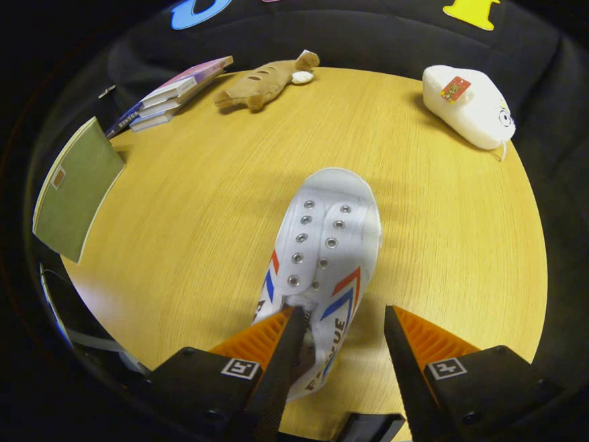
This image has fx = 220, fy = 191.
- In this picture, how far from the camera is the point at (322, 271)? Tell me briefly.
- About 5.6 inches from the camera.
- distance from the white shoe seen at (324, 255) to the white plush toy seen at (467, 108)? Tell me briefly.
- ~12.0 inches
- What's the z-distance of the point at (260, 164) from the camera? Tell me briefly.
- Maybe 11.3 inches.
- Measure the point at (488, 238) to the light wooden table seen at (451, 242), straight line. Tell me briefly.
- Looks like 2.1 inches.
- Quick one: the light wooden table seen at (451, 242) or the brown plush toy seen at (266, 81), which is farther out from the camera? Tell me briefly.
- The brown plush toy, I'd say.
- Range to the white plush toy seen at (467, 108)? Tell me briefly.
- Roughly 7.8 inches from the viewpoint.
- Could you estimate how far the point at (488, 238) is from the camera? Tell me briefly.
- 7.0 inches or so.
